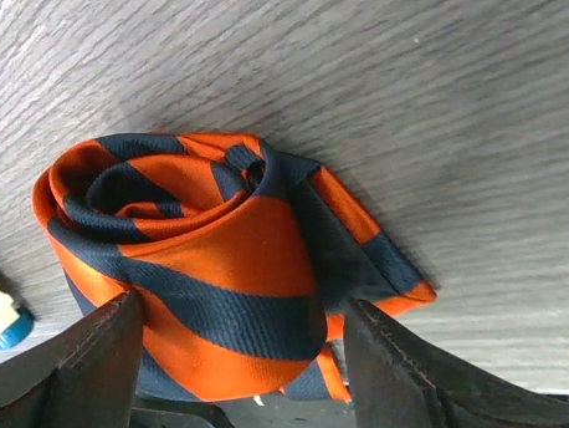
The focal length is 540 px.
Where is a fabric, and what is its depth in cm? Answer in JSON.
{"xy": [205, 220], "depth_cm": 13.1}
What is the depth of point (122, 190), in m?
0.156
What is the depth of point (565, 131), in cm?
10.6
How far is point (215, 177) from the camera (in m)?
0.146
